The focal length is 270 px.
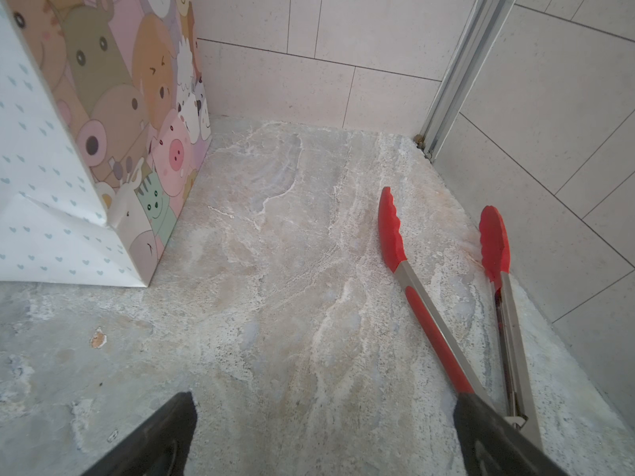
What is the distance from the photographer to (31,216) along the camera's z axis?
14.4 cm

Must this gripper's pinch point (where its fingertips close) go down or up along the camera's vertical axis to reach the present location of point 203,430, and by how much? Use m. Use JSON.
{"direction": "down", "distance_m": 0.036}

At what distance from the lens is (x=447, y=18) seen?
377mm

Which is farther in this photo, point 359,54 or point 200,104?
point 359,54

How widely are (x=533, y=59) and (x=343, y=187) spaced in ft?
0.860

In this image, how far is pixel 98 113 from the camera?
0.434ft

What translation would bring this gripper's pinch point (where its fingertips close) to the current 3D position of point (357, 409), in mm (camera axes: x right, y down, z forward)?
(23, 39, 63)

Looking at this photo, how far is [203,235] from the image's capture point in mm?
224

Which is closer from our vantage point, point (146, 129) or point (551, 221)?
point (146, 129)

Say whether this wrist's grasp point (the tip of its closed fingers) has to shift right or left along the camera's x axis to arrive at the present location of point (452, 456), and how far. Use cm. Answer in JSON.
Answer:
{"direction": "right", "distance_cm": 7.8}

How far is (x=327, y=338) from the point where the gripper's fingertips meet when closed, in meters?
0.091

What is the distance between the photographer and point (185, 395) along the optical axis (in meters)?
0.088

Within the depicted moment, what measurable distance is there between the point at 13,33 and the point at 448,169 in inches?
18.51

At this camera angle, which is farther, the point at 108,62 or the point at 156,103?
the point at 156,103

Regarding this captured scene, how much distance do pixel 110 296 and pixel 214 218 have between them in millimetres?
94

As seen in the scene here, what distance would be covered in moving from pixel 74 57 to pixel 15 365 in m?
0.148

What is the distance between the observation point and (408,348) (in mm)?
187

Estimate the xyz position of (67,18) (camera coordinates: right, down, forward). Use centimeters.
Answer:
(-9.7, -8.0, 11.3)

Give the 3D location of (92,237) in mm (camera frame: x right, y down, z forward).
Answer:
(-125, 0, 151)

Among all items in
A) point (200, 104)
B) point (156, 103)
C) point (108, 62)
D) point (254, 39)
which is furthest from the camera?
point (254, 39)

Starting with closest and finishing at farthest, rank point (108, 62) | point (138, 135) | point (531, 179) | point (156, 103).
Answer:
point (108, 62)
point (138, 135)
point (156, 103)
point (531, 179)

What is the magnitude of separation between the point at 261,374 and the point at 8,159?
15.4 centimetres

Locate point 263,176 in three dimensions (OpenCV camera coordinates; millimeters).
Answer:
(-59, -61, 297)

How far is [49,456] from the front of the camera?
0.118 meters

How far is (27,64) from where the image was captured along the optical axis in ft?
0.325

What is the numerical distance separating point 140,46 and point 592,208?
1.283 ft

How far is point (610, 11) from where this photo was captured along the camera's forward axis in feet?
0.847
